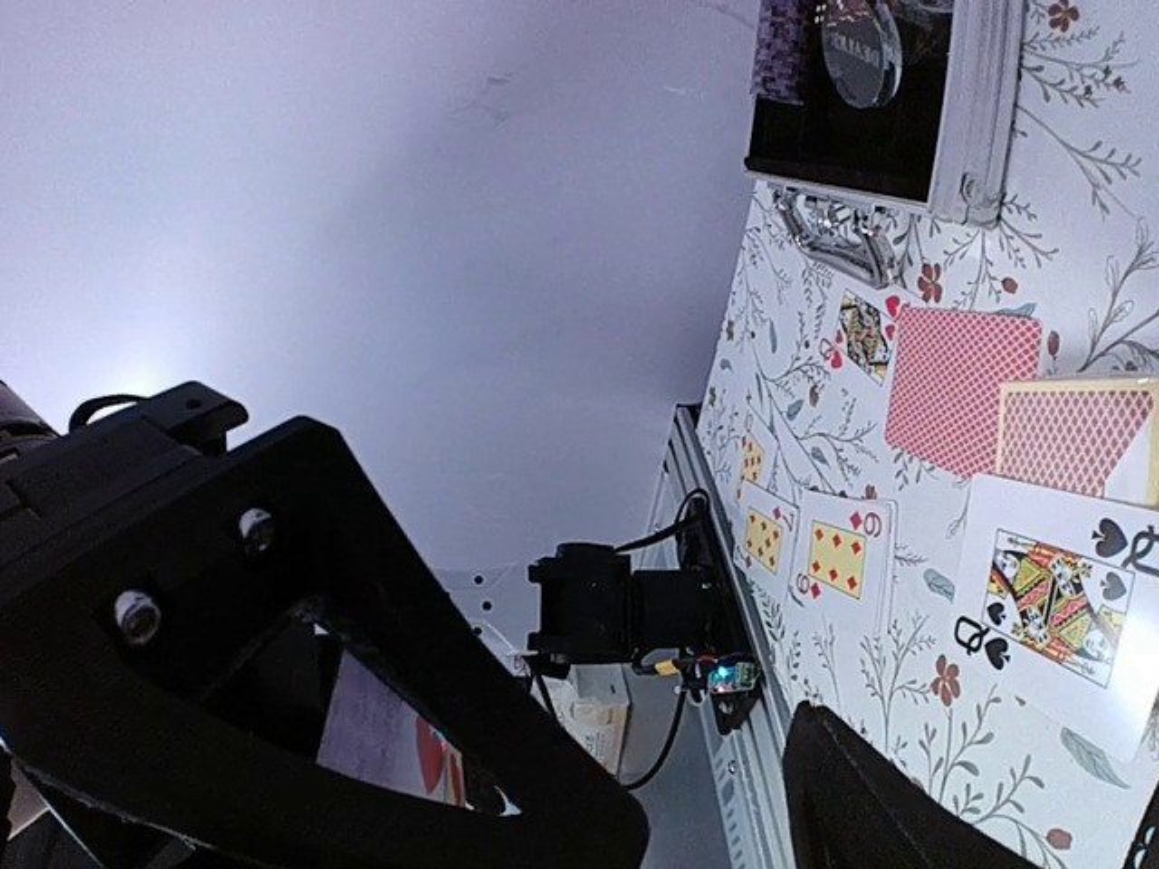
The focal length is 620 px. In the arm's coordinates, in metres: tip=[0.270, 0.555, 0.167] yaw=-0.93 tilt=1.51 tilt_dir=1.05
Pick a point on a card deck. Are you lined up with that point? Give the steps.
Card deck: pixel (1056, 601)
Where the gripper would land if lowered vertically: (1153, 664)
Error right in the picture ≈ -0.010 m
Error up in the picture ≈ 0.028 m
Picture right, in the arm's axes = (cos(yaw), sin(yaw)) = (cos(-0.93), sin(-0.93)) = (0.598, -0.802)
Picture up, in the arm's axes = (-sin(yaw), cos(yaw)) = (0.802, 0.598)
Move = error right × picture right + error up × picture up = -0.010 × (0.598, -0.802) + 0.028 × (0.802, 0.598) = (0.016, 0.025) m
Goal = tip + move = (0.270, 0.555) + (0.016, 0.025) = (0.286, 0.580) m
Distance to move = √(0.016² + 0.025²) = 0.030 m
Lined up (within 0.02 m)? 0.030 ≥ 0.02, so no
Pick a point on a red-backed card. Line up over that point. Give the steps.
Red-backed card: pixel (955, 353)
Where the gripper would land if lowered vertically: (1153, 664)
Error right in the picture ≈ -0.016 m
Error up in the picture ≈ 0.139 m
Picture right, in the arm's axes = (cos(yaw), sin(yaw)) = (cos(-0.93), sin(-0.93)) = (0.598, -0.802)
Picture up, in the arm's axes = (-sin(yaw), cos(yaw)) = (0.802, 0.598)
Move = error right × picture right + error up × picture up = -0.016 × (0.598, -0.802) + 0.139 × (0.802, 0.598) = (0.102, 0.096) m
Goal = tip + move = (0.270, 0.555) + (0.102, 0.096) = (0.372, 0.651) m
Distance to move = √(0.102² + 0.096²) = 0.140 m
Lined up before the move (within 0.02 m)? 0.140 ≥ 0.02, so no
